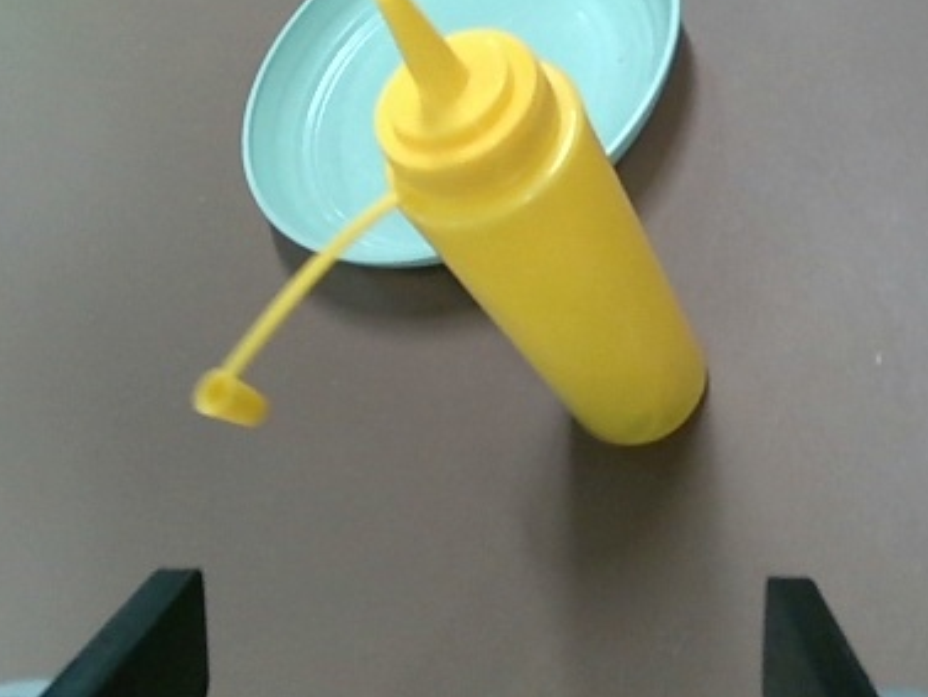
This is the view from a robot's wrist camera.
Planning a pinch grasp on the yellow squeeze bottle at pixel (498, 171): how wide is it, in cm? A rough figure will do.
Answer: 4 centimetres
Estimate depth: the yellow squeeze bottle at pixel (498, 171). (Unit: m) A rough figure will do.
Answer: 0.19 metres
